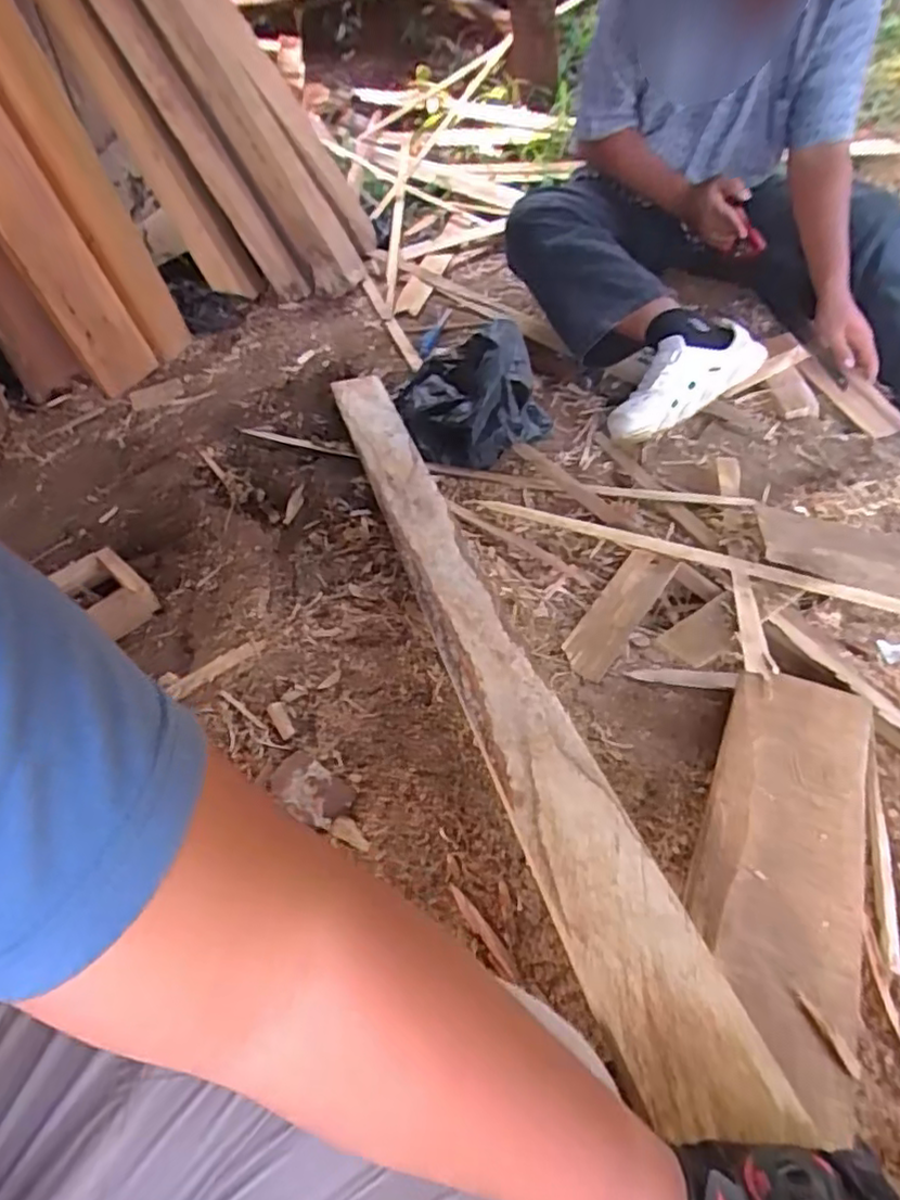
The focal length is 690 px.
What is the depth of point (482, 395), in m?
1.033
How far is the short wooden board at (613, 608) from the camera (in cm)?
81.9
